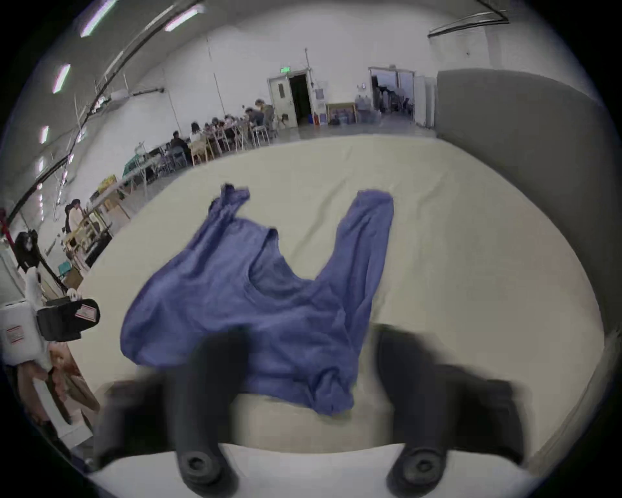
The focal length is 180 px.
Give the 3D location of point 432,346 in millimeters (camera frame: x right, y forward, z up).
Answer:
(146, 170, -116)

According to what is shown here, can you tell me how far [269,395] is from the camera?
0.541 ft

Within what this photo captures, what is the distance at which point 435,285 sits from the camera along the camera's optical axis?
0.228 metres

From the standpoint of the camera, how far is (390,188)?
44.5 cm

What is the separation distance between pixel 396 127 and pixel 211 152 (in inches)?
225.88

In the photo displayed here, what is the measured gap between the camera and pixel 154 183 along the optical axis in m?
4.813

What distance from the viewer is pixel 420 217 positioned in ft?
1.114

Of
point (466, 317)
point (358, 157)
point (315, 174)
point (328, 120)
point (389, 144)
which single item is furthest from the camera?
point (328, 120)

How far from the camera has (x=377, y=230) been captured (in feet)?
1.052

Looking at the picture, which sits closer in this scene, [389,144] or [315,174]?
[315,174]

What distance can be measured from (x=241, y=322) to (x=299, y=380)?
11.3 centimetres

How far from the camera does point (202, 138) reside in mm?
3977

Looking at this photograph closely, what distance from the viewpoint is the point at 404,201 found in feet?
1.284

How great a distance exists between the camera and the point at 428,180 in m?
0.460

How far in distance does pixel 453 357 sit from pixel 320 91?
288.59 inches

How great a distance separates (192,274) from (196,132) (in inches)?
218.87

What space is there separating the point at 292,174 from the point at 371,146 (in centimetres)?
46.2

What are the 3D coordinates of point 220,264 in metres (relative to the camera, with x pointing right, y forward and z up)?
(-0.175, 0.328, -0.029)

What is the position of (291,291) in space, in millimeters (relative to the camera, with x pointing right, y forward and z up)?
(-29, 260, -61)

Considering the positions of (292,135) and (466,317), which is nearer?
(466,317)

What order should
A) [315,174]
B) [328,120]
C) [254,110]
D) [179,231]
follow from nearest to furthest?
[179,231] → [315,174] → [254,110] → [328,120]

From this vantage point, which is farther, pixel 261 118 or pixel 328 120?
pixel 328 120

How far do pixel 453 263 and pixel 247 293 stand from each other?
1.108 ft
